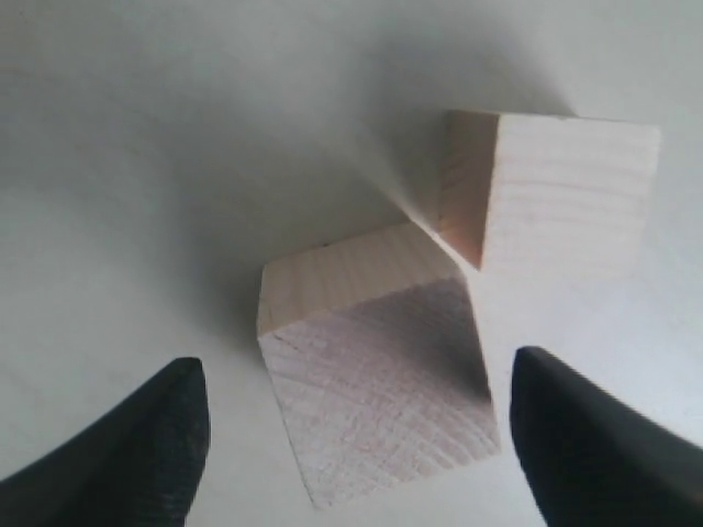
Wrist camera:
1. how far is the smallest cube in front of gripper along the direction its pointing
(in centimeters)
about 2.0cm
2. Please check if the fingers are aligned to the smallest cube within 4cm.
no
